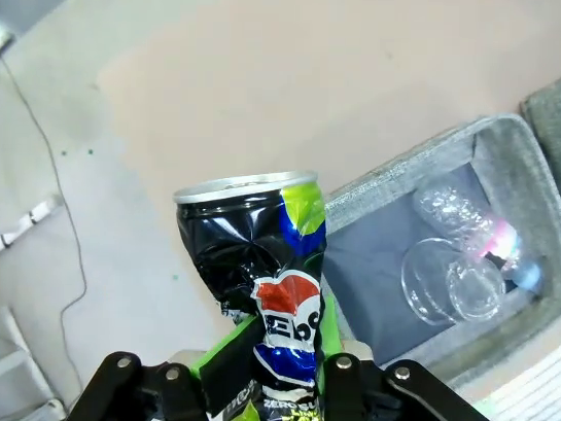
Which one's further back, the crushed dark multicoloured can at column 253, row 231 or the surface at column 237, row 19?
surface at column 237, row 19
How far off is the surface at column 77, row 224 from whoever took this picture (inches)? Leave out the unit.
53.2
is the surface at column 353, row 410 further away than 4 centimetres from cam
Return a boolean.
true
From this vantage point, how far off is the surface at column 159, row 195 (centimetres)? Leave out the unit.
41.6
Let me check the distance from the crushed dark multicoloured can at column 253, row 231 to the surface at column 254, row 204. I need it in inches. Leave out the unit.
0.3
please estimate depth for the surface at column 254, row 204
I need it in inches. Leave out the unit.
4.3
